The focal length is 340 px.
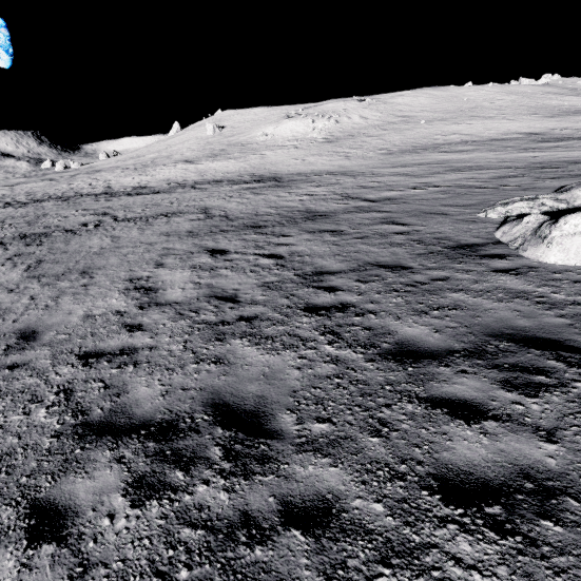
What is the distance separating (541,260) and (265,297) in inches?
236

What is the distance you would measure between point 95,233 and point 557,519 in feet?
59.5

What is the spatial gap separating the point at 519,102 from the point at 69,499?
2679 inches

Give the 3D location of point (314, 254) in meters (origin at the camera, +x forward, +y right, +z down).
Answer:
(9.86, 0.69, -1.02)

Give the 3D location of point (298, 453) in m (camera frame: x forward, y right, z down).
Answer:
(3.28, 0.08, 1.62)

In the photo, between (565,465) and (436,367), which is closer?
(565,465)

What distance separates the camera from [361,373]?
14.6ft

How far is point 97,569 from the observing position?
96.3 inches

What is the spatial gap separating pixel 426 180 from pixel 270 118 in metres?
50.6

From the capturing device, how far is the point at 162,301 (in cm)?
788

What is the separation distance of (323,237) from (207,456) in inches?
352

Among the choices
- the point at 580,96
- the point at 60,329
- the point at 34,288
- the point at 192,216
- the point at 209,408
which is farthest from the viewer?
the point at 580,96

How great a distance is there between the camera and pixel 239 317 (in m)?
6.54

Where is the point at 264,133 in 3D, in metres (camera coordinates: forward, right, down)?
(53.66, -4.23, -24.50)

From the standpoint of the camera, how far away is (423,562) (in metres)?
2.26

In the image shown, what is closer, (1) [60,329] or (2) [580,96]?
(1) [60,329]

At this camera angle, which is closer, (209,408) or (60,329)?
(209,408)

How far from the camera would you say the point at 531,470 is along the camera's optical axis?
9.26 ft

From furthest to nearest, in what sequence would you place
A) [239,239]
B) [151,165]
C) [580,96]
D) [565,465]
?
[580,96]
[151,165]
[239,239]
[565,465]

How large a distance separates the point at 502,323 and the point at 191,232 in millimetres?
11978

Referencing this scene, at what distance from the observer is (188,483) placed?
122 inches

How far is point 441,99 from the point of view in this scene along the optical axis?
190 ft

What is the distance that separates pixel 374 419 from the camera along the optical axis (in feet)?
11.9
